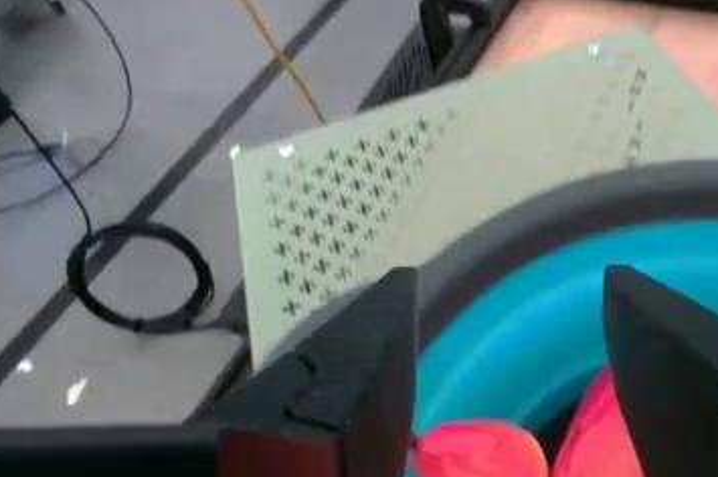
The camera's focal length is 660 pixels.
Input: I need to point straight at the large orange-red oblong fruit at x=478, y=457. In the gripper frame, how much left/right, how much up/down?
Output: 0.2 centimetres to the left / 6.2 centimetres down.
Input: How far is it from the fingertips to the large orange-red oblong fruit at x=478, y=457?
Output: 6.7 centimetres.
